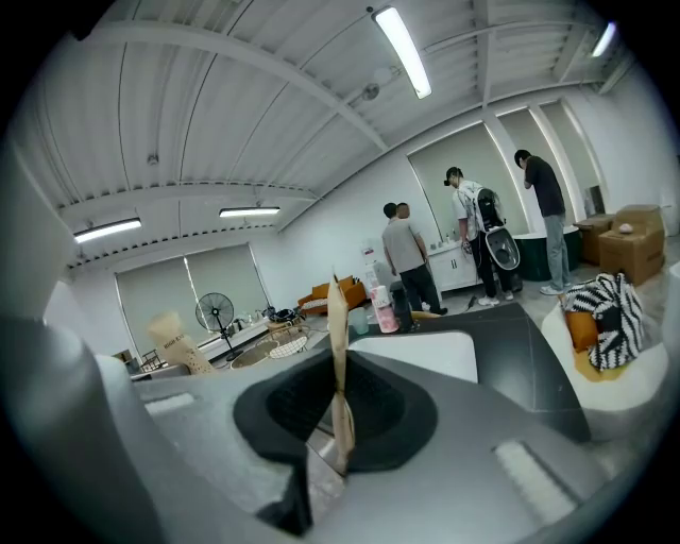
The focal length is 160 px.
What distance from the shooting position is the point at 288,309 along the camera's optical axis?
3048 mm

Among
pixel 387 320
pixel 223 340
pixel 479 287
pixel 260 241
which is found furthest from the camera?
pixel 260 241

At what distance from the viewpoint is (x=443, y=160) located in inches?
86.48

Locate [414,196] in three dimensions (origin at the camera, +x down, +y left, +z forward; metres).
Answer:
(-1.365, -1.335, 2.608)

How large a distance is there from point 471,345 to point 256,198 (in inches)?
129.73

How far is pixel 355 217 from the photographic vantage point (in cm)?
335.8

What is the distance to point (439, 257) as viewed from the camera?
2156 millimetres

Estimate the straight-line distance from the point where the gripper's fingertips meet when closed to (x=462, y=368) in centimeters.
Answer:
41.6

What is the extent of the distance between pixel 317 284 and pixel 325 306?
106.7 centimetres

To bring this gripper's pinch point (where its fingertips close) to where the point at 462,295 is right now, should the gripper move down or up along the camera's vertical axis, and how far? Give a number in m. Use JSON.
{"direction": "down", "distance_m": 0.322}

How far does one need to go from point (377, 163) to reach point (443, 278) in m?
2.49

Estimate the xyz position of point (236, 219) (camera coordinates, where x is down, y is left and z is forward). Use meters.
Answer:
(-1.247, 2.528, 3.363)

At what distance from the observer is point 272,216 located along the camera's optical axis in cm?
412.6

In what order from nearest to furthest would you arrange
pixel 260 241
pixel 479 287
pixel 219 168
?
1. pixel 219 168
2. pixel 479 287
3. pixel 260 241

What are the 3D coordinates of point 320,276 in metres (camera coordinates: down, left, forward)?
(0.156, 0.576, 4.354)

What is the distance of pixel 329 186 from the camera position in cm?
335.5

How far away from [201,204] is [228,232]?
65.03 inches

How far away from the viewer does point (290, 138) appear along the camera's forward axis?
70.19 inches

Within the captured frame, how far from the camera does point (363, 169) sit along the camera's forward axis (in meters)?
2.98

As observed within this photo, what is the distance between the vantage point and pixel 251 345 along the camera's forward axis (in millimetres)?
3264

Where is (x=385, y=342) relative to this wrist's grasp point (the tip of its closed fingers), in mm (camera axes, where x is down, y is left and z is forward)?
(219, -173, 461)

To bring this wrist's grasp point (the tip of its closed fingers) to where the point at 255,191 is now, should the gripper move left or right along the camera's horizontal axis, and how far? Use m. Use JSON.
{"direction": "left", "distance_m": 1.526}

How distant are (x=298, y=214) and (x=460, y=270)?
12.849ft

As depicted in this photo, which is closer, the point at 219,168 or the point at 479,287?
the point at 219,168

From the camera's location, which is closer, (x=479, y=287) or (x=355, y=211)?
(x=479, y=287)

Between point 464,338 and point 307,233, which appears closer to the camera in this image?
point 464,338

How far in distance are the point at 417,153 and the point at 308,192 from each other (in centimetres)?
245.2
